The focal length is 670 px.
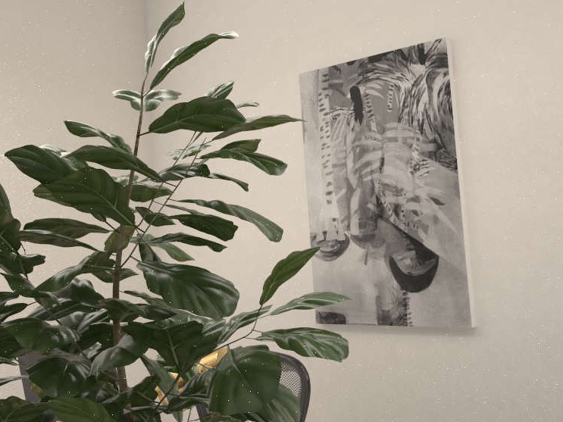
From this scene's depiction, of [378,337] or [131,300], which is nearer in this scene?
[378,337]

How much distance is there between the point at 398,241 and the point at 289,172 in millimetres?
686

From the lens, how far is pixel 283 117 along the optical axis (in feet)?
2.22

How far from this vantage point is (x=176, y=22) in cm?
86

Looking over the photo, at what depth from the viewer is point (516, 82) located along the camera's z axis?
8.78ft

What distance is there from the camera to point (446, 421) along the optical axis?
2.84 meters

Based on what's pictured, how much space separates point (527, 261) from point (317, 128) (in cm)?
109

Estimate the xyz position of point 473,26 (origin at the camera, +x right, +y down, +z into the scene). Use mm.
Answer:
(781, -753, 2775)

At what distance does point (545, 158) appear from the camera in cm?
262

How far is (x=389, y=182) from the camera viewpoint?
294 cm

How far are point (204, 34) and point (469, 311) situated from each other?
2.00 meters

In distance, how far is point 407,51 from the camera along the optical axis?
9.48 feet

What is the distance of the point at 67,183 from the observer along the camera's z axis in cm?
67

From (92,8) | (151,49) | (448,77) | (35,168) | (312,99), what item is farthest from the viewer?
(92,8)

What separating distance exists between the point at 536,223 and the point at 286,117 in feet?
7.17

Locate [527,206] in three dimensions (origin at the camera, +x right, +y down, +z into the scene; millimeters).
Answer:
(943, -19, 2653)

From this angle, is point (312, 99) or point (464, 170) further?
point (312, 99)

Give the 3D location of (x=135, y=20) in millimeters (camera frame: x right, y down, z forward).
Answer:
(-851, -1112, 3838)

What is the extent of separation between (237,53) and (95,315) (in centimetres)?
278

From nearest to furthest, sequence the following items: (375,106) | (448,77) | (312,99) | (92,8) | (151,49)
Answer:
(151,49), (448,77), (375,106), (312,99), (92,8)

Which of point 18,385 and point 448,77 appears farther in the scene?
point 18,385

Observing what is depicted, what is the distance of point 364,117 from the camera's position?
3.01 m

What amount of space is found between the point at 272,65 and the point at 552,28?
4.33 ft
